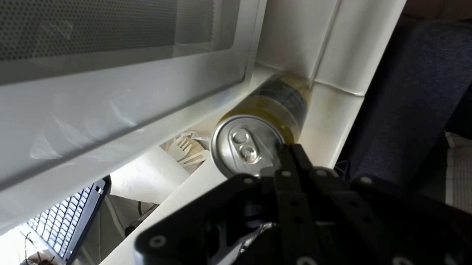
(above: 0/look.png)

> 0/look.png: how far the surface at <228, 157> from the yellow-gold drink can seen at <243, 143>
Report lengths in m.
0.017 metres
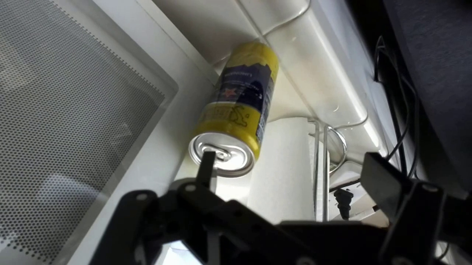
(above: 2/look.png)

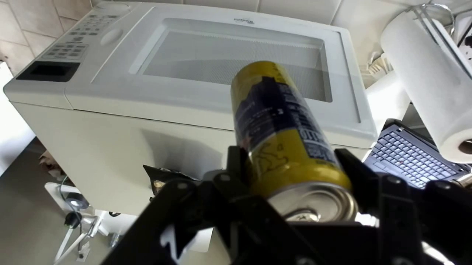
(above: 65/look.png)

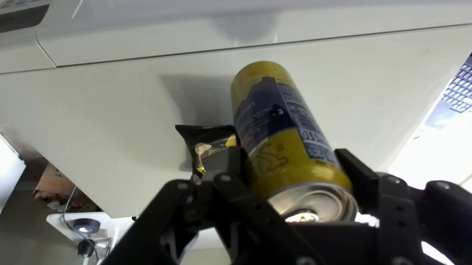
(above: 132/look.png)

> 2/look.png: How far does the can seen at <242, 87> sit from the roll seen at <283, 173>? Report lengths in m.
0.116 metres
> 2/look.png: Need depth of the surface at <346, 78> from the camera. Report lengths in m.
0.301 metres
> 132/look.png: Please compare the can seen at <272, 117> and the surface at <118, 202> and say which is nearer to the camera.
The can seen at <272, 117>
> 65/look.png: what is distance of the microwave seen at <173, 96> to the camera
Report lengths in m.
0.365 metres
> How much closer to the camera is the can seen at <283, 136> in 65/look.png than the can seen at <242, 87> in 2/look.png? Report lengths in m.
0.082 metres
